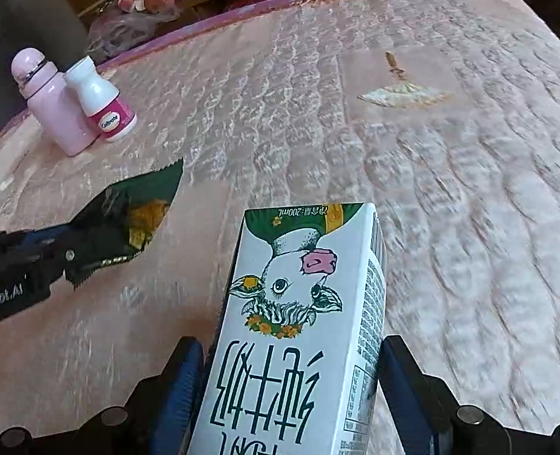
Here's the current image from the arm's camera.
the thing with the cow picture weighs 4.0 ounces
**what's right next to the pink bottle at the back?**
a small white bottle is right next to the pink one.

**Which of the spot at column 451, row 147 and the milk carton at pixel column 287, row 377 is at the front, depth-wise?**
The milk carton at pixel column 287, row 377.

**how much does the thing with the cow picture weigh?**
4.0 ounces

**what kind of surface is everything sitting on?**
a pale, shiny textured surface

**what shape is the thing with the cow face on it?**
a tall rectangular box

